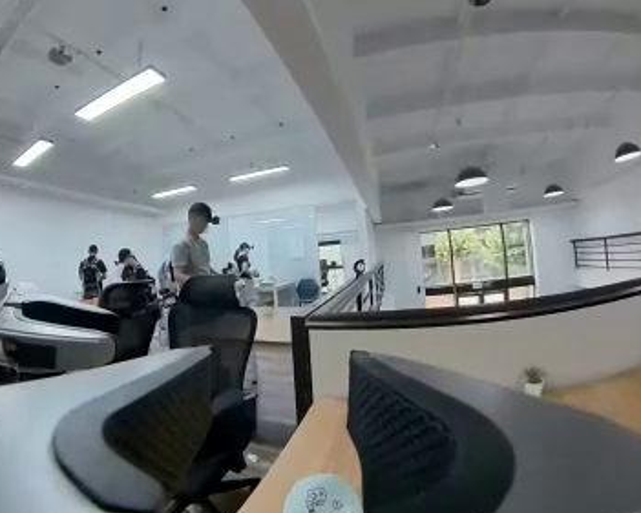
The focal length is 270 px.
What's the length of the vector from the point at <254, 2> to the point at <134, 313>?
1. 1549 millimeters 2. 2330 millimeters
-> 1
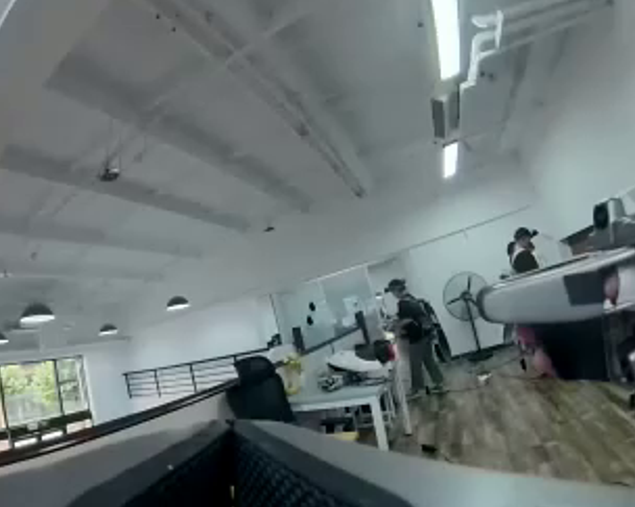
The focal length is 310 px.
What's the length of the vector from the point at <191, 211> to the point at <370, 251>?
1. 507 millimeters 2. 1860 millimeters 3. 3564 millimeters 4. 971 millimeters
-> 3
